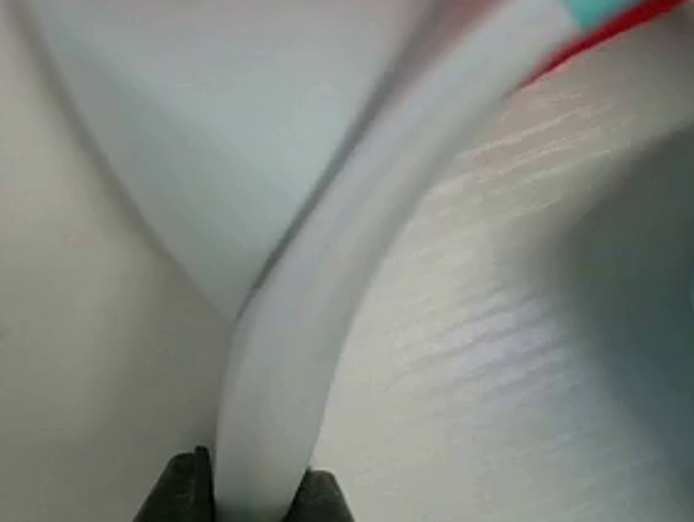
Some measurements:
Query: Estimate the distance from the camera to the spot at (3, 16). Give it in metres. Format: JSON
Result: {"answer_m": 0.124}
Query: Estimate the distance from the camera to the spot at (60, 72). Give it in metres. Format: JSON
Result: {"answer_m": 0.122}
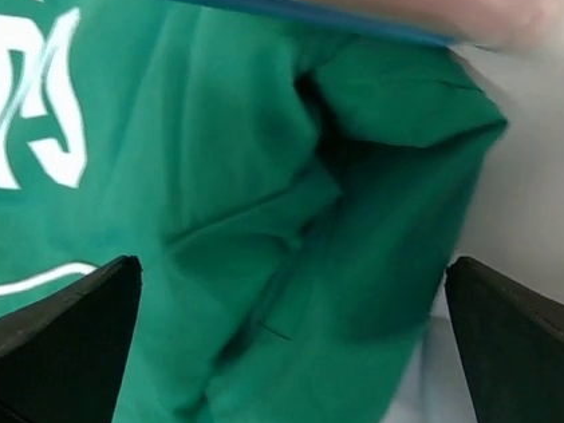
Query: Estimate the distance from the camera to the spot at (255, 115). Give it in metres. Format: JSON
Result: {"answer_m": 0.139}
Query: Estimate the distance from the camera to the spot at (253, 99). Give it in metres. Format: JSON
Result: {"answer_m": 0.138}
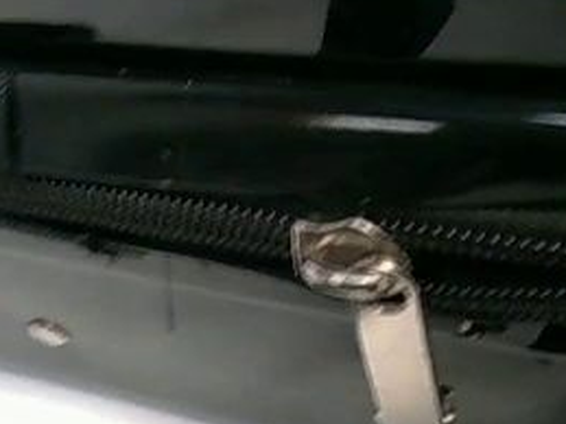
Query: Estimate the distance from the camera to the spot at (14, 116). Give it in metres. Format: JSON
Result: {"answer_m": 0.126}
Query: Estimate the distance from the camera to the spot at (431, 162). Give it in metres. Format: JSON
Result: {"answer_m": 0.099}
